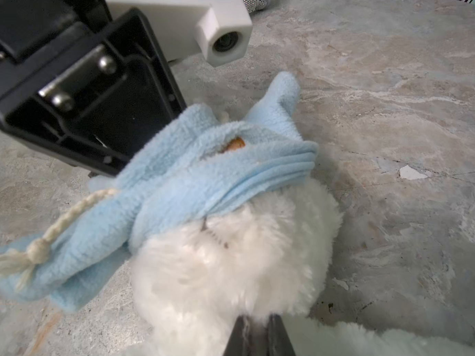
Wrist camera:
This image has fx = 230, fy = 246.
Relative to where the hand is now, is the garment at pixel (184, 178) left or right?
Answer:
left
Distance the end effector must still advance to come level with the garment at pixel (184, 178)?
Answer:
approx. 2.9cm
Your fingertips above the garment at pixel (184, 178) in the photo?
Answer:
no
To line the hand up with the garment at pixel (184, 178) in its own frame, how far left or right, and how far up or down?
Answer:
left: 2.9cm and up: 4.9cm
